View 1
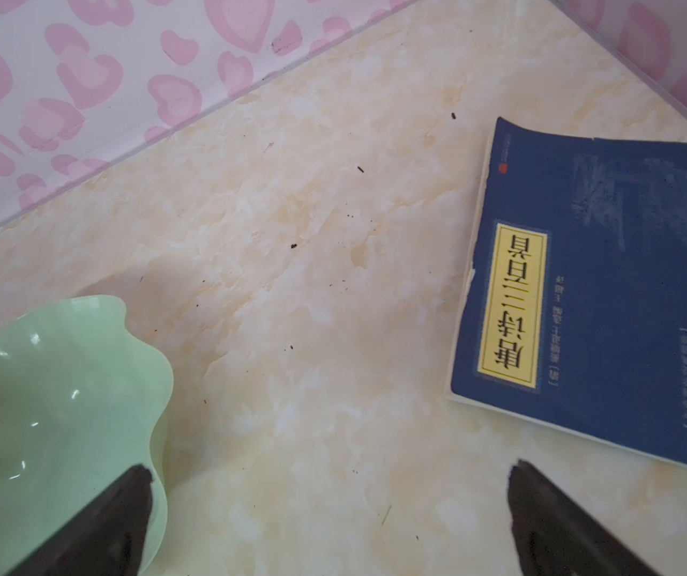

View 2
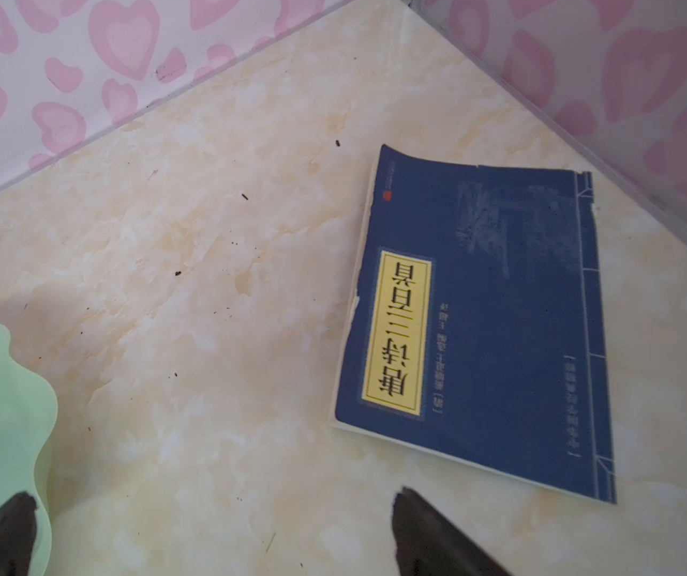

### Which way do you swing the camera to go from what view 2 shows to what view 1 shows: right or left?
left

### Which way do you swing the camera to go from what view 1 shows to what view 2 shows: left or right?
right

